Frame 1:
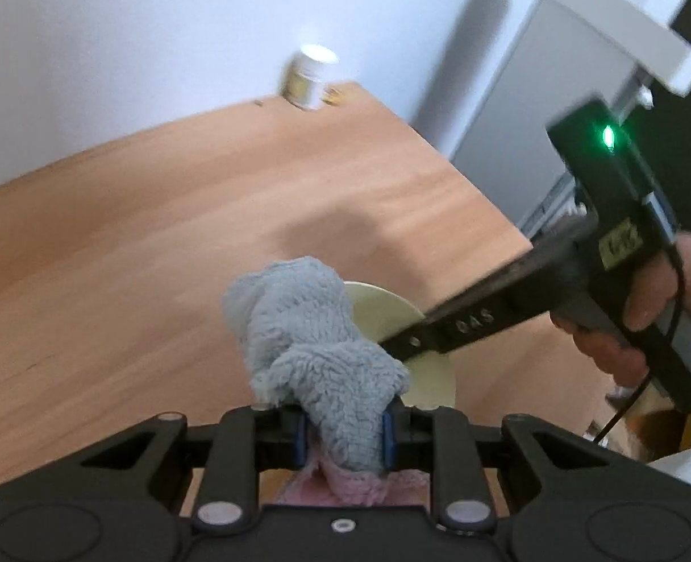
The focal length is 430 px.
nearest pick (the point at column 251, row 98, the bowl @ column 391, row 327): the bowl @ column 391, row 327
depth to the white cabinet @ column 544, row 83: 0.513 meters
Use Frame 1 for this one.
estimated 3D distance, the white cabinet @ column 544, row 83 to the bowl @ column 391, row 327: 0.462 meters
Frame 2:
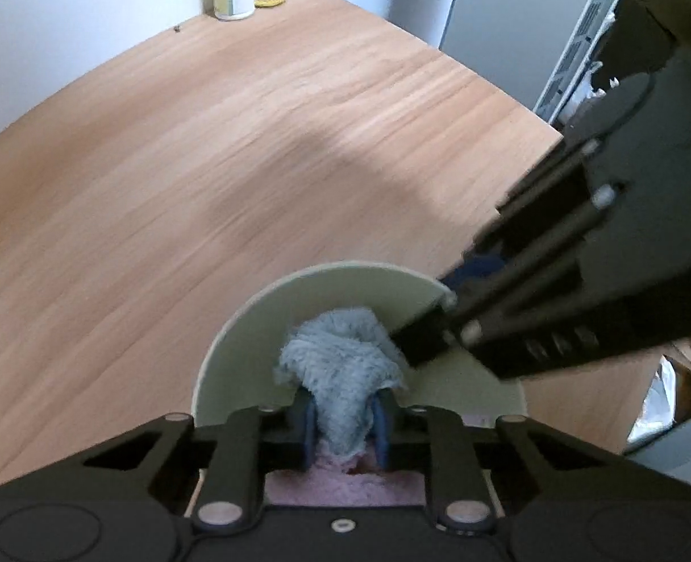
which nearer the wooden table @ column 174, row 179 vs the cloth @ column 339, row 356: the cloth
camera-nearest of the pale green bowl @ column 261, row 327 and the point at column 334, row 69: the pale green bowl @ column 261, row 327
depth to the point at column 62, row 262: 0.215 meters
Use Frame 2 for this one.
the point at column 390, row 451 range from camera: 0.095 meters
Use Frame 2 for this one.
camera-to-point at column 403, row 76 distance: 0.325 meters
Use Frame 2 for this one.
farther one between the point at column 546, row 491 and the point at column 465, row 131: the point at column 465, row 131
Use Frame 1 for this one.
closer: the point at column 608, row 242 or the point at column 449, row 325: the point at column 608, row 242
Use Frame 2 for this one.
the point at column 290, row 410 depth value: 0.109 meters
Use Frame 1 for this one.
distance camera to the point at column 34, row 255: 0.280 meters
